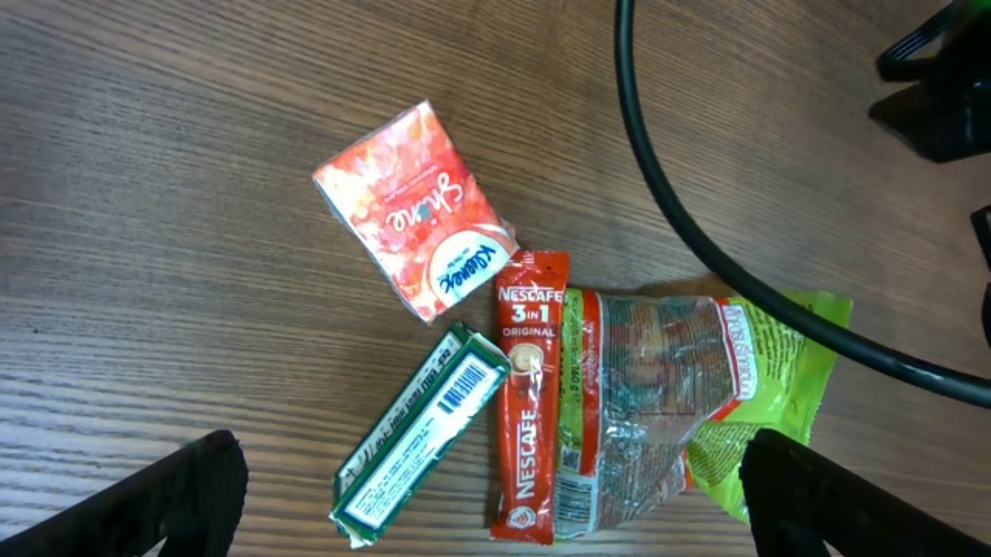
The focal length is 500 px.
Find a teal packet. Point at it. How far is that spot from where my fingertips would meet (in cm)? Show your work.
Where the fingertips would meet: pixel (493, 457), depth ~ 9.5 cm
Teal packet: pixel (380, 477), depth ~ 20.7 cm
Forward = object depth - fingertip depth = 20.7 - 9.5 = 11.2 cm
Right of the fingertips ~ -4.8 cm
Down from the fingertips ~ 4.8 cm
Distance = sqrt(forward**2 + right**2 + down**2) = sqrt(11.2**2 + (-4.8)**2 + 4.8**2) = 13.1 cm
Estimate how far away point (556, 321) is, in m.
0.24
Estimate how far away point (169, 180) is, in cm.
19.0
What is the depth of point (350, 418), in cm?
23.1
